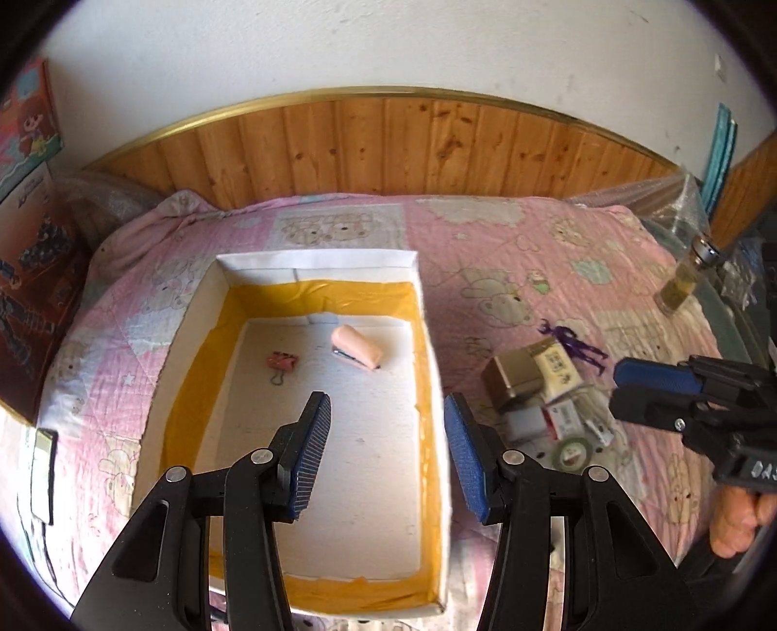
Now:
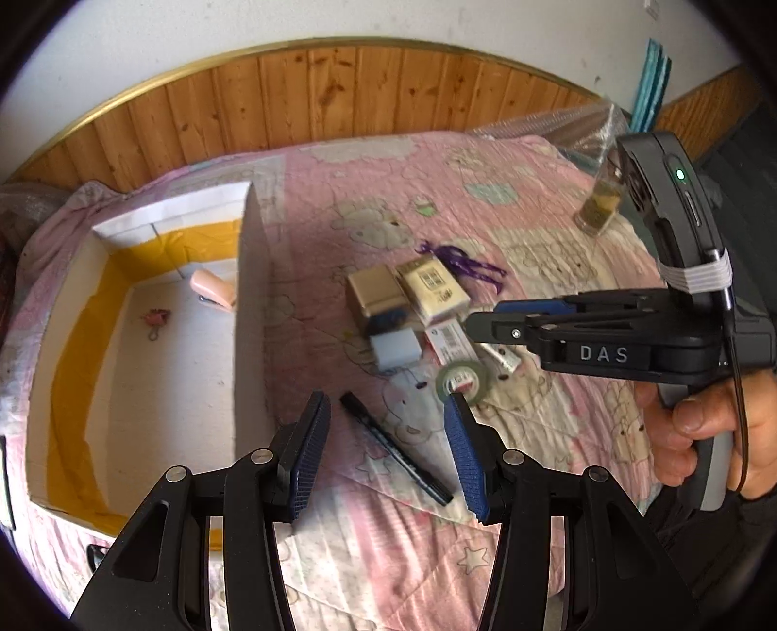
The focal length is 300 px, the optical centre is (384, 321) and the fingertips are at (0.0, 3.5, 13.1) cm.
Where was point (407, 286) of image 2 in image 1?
[538, 368]
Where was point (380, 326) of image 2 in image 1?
[515, 403]
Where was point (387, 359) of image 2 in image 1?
[519, 432]
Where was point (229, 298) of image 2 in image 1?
[373, 359]
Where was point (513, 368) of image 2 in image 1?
[607, 443]
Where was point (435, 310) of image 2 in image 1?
[558, 391]
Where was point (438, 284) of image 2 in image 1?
[560, 367]
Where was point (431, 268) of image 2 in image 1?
[555, 351]
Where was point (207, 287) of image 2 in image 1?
[351, 345]
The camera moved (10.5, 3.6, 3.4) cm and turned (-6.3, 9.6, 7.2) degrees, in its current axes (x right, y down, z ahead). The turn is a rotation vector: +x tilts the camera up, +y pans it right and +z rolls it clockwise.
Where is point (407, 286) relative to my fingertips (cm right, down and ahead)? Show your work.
Match in image 1: (538, 368)
Lens distortion: too large to triangulate
Depth ≈ 32.3 cm
Right of the camera = (x - centre x) * depth / focal length = (407 - 384) * 32.3 / 300 = 2.5 cm
Down from the camera = (y - centre y) * depth / focal length = (286 - 321) * 32.3 / 300 = -3.8 cm
Offset = (right, down, depth) - fingertips = (2.5, -3.8, 32.3) - (0.0, 3.5, 13.1) = (2.5, -7.3, 19.2) cm
Is that point where the fingertips would close? no
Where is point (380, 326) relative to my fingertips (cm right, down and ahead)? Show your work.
Match in image 1: (515, 403)
Lens distortion: too large to triangulate
Depth ≈ 29.5 cm
Right of the camera = (x - centre x) * depth / focal length = (380 - 384) * 29.5 / 300 = -0.4 cm
Down from the camera = (y - centre y) * depth / focal length = (326 - 321) * 29.5 / 300 = 0.5 cm
Offset = (right, down, depth) - fingertips = (-0.4, 0.5, 29.5) - (0.0, 3.5, 13.1) = (-0.4, -3.0, 16.4) cm
Is that point where the fingertips would close? no
